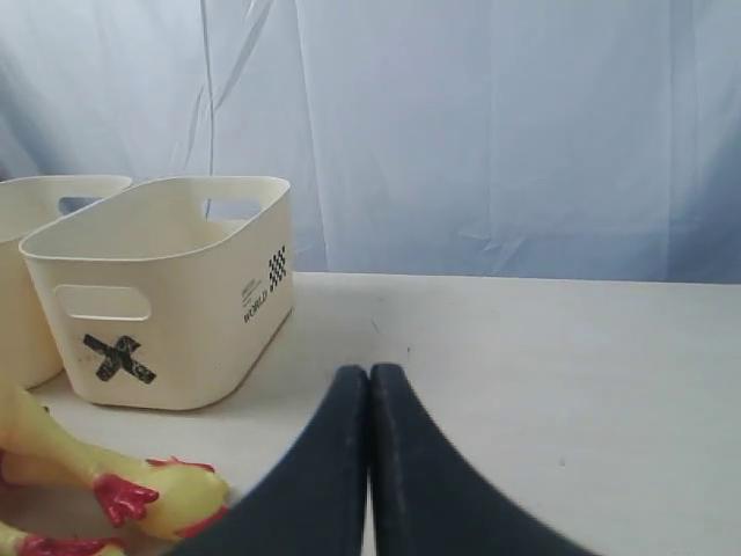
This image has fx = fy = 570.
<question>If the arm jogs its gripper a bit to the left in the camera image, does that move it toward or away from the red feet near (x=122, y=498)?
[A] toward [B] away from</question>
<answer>[A]</answer>
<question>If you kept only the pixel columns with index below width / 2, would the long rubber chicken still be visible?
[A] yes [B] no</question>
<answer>[A]</answer>
